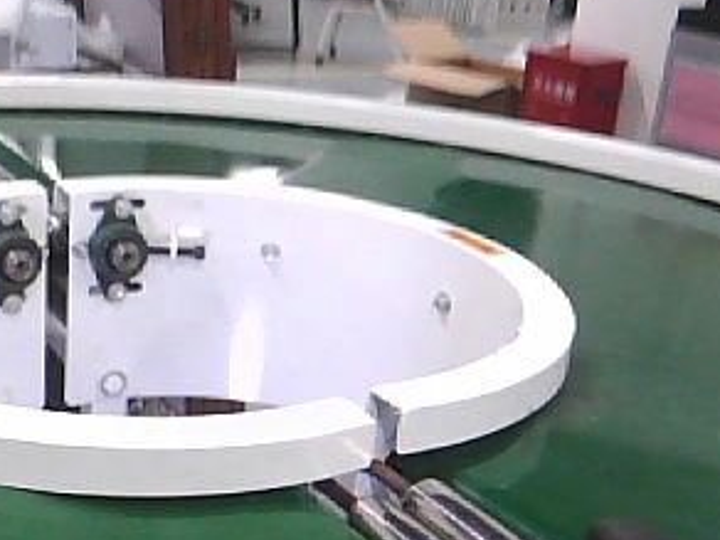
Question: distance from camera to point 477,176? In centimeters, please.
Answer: 155.5 cm

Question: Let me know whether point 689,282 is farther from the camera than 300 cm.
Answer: No

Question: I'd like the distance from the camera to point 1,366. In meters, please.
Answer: 1.139 m

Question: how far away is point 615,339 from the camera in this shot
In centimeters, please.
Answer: 104.5 cm

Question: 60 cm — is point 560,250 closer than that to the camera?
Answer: No

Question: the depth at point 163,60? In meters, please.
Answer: 2.152 m

